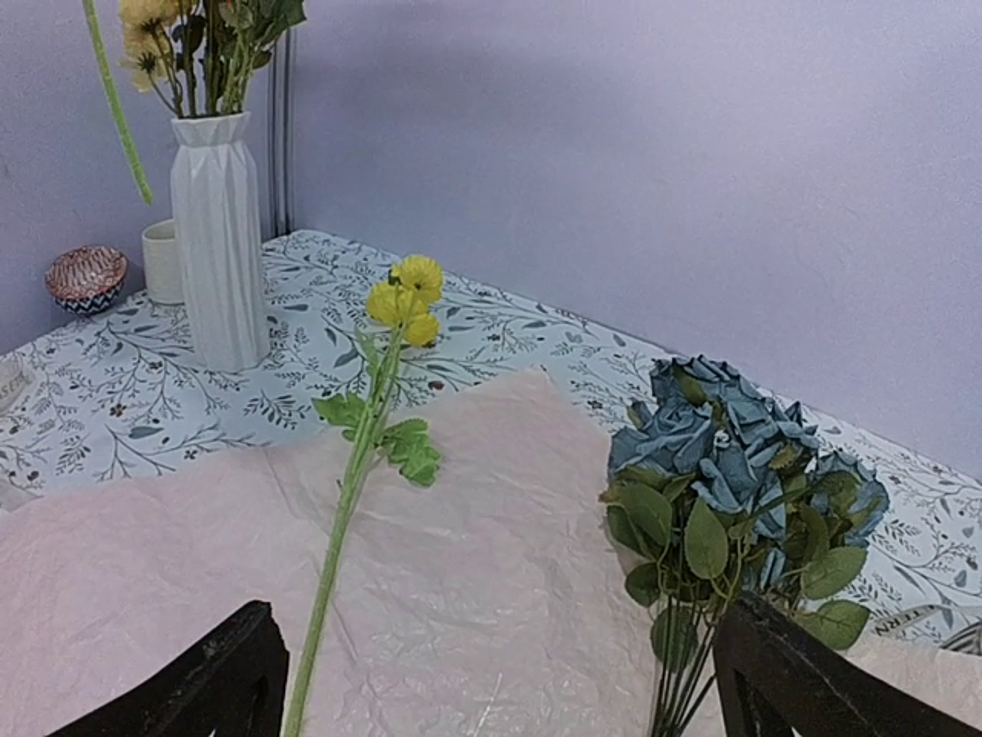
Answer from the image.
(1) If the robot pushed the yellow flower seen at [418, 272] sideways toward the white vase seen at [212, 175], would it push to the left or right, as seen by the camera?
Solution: left
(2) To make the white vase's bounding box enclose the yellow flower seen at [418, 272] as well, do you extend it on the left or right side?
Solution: right
